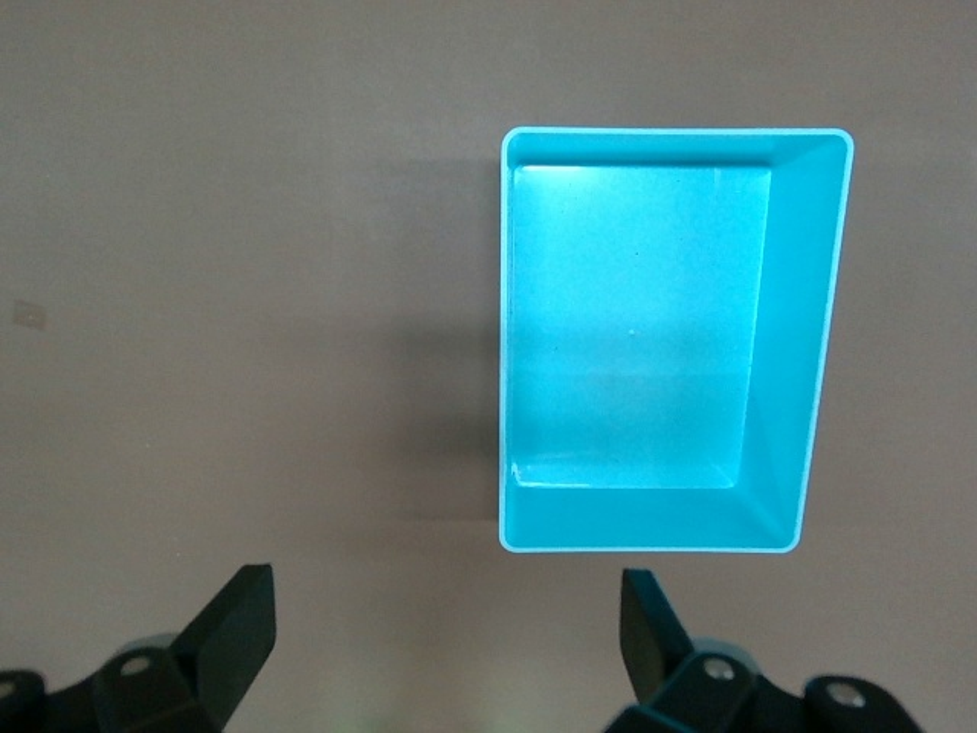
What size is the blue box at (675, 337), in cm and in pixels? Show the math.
True size ≈ 31.6 cm
Edge pixels: (674, 548), (677, 129)
Size in the image = √((677 − 674)² + (548 − 129)²) = 419 px
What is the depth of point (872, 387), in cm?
53.7
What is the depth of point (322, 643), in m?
0.609
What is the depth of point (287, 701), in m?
0.627
